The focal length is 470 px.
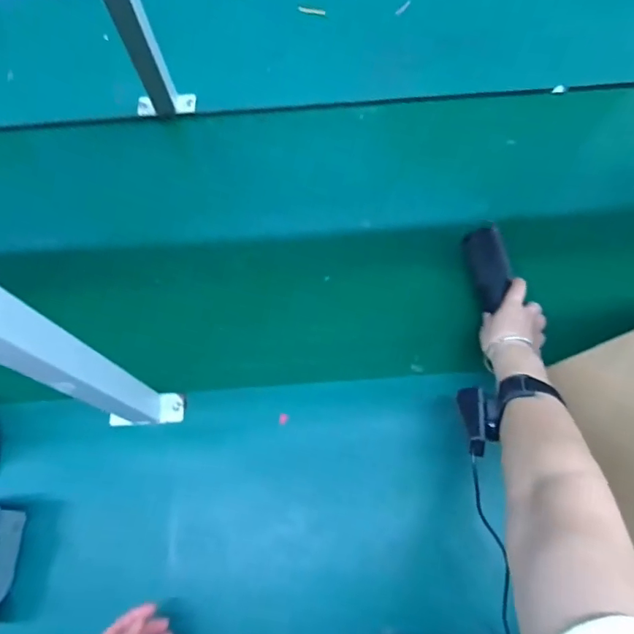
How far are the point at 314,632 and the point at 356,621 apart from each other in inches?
1.96

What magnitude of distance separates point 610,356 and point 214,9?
0.86 metres

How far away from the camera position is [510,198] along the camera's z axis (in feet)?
2.96

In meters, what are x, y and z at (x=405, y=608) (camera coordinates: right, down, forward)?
(0.104, 0.344, 0.532)

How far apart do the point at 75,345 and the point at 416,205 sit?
713 mm

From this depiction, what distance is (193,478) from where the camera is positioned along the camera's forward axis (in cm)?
62.4

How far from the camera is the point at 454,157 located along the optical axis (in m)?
0.93

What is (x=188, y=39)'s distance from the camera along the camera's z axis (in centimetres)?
87.2

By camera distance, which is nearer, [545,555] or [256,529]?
[545,555]

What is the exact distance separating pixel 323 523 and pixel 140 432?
27.8 centimetres

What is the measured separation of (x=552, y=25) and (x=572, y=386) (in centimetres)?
83.7

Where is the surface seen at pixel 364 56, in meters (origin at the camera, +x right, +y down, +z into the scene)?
(0.092, -0.490, 0.934)

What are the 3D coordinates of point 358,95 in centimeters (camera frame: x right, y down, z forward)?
(8.2, -42.0, 93.6)

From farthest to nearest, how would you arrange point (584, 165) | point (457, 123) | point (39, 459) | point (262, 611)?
point (457, 123)
point (584, 165)
point (39, 459)
point (262, 611)

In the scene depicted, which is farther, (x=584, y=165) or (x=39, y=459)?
(x=584, y=165)

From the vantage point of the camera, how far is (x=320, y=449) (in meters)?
0.60

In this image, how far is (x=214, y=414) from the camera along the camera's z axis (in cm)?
64.1

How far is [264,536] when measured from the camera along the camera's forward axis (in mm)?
578

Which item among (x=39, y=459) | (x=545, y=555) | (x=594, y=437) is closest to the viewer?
(x=545, y=555)

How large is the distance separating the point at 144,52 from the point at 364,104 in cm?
40.0

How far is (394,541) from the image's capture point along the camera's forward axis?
0.57 m

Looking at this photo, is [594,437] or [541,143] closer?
[594,437]

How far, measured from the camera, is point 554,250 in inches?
33.79
